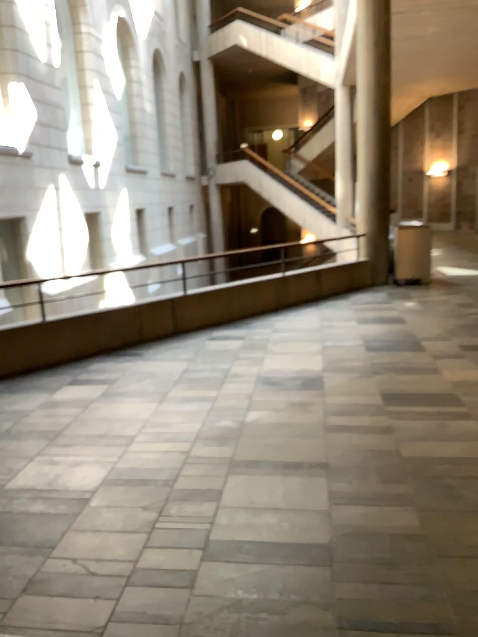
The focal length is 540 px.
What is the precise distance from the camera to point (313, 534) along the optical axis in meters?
2.62

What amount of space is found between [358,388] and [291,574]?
7.76 feet

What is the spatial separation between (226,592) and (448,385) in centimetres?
294

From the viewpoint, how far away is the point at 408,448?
3.43 m

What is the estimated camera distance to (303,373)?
16.3 ft

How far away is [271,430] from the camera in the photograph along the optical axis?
3.81 metres

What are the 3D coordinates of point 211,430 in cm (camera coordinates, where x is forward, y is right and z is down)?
(386, -19, 86)

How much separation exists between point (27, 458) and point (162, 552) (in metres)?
1.46

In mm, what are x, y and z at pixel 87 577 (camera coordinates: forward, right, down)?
(2400, -676, 1192)

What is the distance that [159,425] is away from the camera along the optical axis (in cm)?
399

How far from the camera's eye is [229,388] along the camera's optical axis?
470 centimetres

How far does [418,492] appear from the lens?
2.92m

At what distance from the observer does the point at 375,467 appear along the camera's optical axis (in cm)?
320

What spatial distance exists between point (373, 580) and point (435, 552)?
35 centimetres

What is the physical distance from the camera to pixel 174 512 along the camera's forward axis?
9.40ft

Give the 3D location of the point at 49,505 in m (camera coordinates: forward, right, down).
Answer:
(2.99, -1.05, 1.08)

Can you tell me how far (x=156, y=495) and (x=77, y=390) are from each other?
204 centimetres
